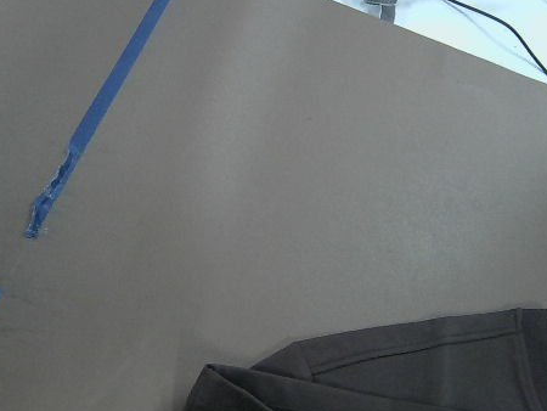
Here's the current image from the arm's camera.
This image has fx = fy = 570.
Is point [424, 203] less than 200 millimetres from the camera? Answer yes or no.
No
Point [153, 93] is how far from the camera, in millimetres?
347 millimetres
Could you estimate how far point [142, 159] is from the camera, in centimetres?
32.3 centimetres
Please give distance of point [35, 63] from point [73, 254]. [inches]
5.1 inches
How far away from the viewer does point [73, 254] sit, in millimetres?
285 millimetres
